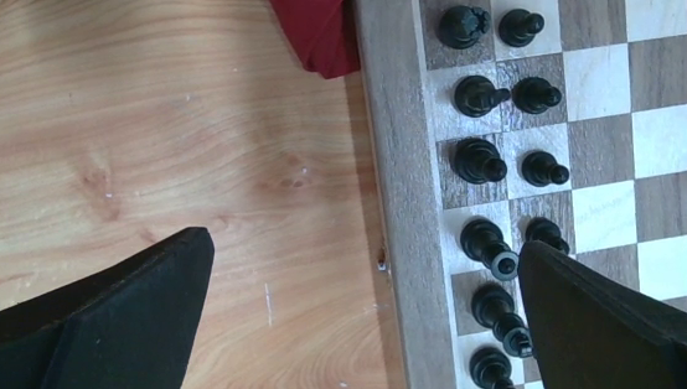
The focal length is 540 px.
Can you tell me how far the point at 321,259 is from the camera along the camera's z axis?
267mm

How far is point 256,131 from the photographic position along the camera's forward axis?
25.3 cm

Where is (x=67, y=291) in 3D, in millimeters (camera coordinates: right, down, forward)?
(-50, 18, 100)

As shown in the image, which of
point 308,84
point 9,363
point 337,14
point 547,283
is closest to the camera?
point 9,363

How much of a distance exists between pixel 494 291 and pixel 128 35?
0.20 meters

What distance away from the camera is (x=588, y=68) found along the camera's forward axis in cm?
22.7

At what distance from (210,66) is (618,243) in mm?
206

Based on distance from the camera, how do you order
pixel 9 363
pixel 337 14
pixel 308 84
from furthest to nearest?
pixel 308 84 > pixel 337 14 > pixel 9 363

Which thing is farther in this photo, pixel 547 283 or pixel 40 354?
pixel 547 283

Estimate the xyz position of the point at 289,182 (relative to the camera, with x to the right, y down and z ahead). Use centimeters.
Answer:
(-2.6, -0.6, 25.9)

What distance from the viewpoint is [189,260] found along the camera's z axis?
5.24 inches

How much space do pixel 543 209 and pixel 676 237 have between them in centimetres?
6.7

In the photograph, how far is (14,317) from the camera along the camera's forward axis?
0.09 metres

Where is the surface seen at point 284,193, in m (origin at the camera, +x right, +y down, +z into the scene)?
(-0.028, 0.000, 0.260)

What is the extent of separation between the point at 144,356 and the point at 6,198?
0.19 meters

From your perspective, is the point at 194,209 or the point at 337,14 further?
the point at 194,209

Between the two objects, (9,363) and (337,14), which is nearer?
(9,363)

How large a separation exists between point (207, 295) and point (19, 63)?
0.447 ft

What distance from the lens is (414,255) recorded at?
9.51 inches

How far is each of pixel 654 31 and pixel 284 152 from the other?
0.17 metres

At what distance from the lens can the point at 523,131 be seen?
0.23m

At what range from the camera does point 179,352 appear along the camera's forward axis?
12.9 centimetres

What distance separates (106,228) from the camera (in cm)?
25.9
